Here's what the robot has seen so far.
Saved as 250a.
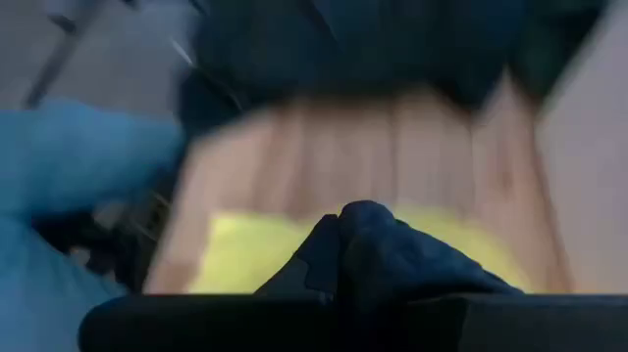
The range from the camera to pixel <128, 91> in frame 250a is 1.476m.
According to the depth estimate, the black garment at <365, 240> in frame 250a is 0.084m from the camera.
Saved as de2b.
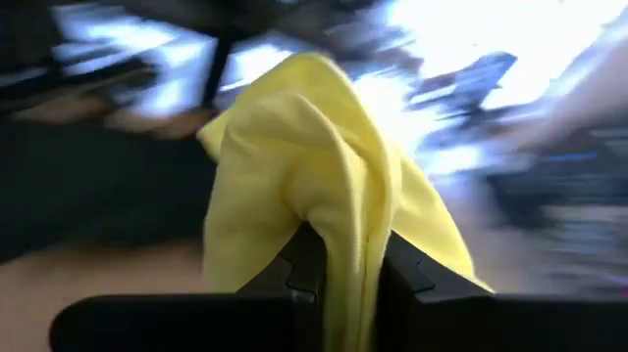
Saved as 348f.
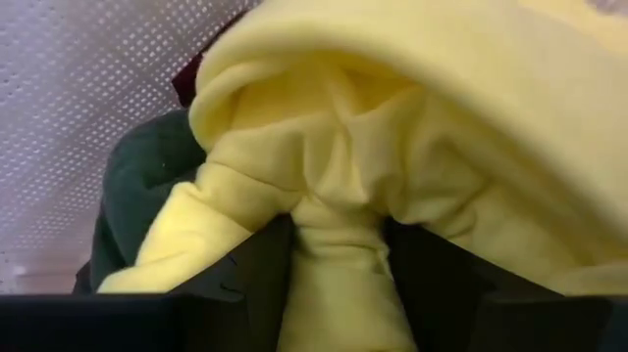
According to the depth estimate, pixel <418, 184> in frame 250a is 0.377m from the camera.
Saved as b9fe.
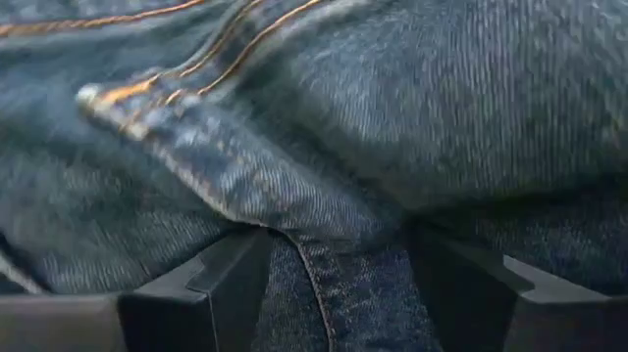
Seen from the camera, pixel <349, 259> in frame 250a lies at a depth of 0.087m.
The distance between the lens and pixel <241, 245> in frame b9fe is 0.080m.
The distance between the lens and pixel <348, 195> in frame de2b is 0.084m.
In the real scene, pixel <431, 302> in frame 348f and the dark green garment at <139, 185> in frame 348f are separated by 0.107m, point to point.
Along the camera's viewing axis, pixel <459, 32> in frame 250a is 0.396m out.
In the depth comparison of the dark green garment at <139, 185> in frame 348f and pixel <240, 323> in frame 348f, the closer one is pixel <240, 323> in frame 348f.
